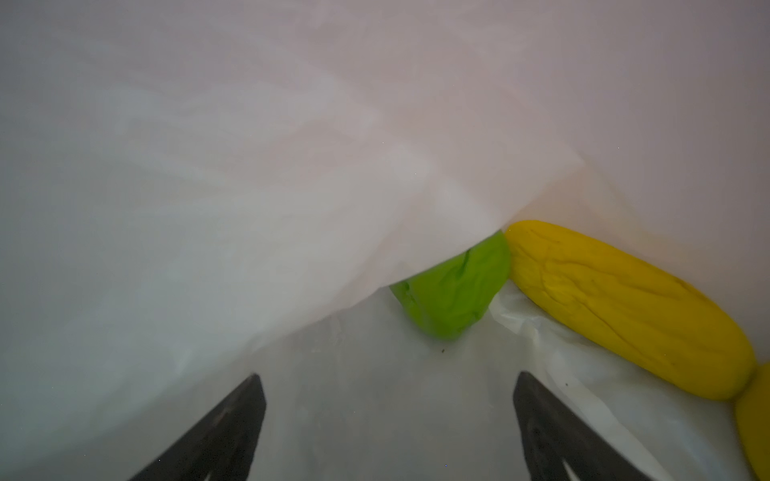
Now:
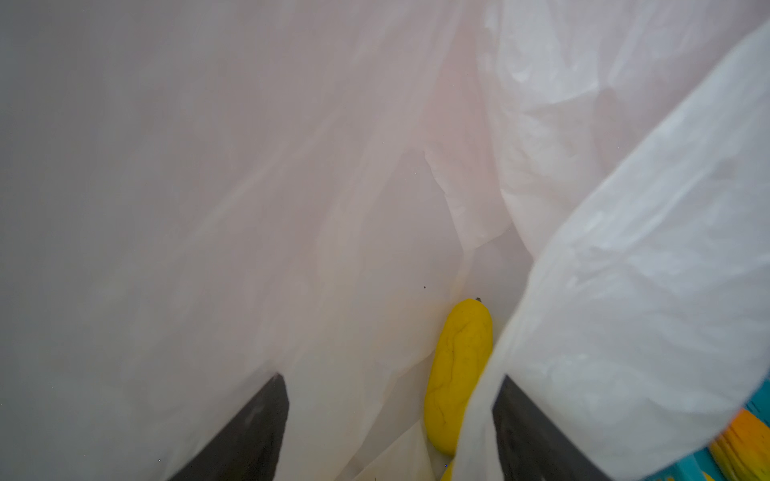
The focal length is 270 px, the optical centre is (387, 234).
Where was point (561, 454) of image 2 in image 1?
on the gripper
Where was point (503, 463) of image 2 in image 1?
on the gripper
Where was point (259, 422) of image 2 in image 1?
on the gripper
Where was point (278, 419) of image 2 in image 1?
on the gripper
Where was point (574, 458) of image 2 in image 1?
on the gripper
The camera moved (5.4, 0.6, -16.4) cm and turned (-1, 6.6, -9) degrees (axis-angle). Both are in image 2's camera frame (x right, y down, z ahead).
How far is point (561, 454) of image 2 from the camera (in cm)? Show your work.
Match in image 1: it moves with the camera, so can't triangulate
Estimated depth ~ 6.1 cm
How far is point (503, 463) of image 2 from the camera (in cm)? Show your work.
Match in image 1: it moves with the camera, so can't triangulate
Estimated depth ~ 8.3 cm
